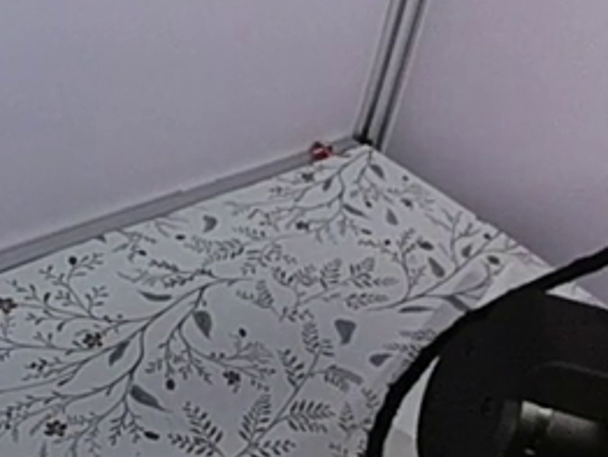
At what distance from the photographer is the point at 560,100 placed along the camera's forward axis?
816mm

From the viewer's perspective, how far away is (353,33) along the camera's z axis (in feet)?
2.827

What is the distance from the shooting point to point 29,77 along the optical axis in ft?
1.855

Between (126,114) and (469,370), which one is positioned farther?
(126,114)

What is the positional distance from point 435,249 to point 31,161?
39.6 cm

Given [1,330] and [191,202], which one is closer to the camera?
[1,330]

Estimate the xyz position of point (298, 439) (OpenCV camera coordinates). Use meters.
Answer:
(-0.002, 0.147, 0.540)

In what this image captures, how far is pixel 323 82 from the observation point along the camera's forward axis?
0.865 metres

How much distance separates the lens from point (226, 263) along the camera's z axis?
680 millimetres

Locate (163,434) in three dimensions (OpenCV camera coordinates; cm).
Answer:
(-9.2, 13.9, 51.2)

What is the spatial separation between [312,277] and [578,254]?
0.338 meters

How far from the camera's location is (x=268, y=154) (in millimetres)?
858

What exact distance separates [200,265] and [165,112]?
146 mm

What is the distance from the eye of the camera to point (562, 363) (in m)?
0.226

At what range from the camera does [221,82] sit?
0.738 meters

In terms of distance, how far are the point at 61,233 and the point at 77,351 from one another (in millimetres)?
145

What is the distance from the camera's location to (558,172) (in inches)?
33.15

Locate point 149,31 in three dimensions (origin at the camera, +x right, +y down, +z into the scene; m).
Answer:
(-0.126, -0.165, 0.635)

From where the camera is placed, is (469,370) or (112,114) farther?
(112,114)

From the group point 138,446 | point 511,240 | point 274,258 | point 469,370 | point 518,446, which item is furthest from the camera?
point 511,240

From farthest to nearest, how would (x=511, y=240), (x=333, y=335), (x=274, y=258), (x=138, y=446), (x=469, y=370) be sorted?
(x=511, y=240)
(x=274, y=258)
(x=333, y=335)
(x=138, y=446)
(x=469, y=370)

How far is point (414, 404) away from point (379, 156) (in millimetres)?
386

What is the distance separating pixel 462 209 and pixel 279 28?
280mm
